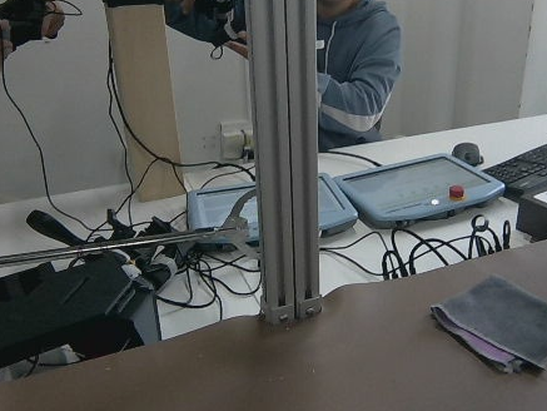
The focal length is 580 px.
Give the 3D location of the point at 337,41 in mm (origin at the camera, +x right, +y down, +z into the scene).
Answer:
(162, -415, 1452)

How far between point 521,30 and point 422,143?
3.809 feet

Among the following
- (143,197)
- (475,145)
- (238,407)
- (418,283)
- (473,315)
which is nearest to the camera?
(238,407)

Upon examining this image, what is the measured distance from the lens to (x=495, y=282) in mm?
700

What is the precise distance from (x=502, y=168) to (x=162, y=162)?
0.697 m

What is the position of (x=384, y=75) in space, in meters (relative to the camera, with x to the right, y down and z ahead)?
(0.270, -0.315, 1.385)

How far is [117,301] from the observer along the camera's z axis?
69.6cm

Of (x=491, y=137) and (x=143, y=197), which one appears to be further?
(x=491, y=137)

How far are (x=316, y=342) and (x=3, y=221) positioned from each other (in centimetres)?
74.2

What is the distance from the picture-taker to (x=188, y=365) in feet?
2.029

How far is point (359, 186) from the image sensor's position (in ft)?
3.761

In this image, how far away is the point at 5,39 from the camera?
1.075 metres

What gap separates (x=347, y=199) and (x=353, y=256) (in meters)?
0.146

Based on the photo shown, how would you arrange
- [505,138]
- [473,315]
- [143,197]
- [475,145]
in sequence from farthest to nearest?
[505,138]
[475,145]
[143,197]
[473,315]

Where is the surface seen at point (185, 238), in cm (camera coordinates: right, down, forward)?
(-13.9, 5.3, 94.9)

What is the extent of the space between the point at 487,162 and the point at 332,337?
0.781 meters

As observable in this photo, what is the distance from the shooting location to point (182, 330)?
83.5 centimetres

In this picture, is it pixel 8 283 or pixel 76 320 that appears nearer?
pixel 76 320

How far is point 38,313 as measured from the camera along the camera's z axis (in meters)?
0.680

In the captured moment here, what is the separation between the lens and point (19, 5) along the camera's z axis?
1056 millimetres

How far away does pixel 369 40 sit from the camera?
1.416 m

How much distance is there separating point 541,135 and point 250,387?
44.23 inches

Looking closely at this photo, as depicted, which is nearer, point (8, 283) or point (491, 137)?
point (8, 283)
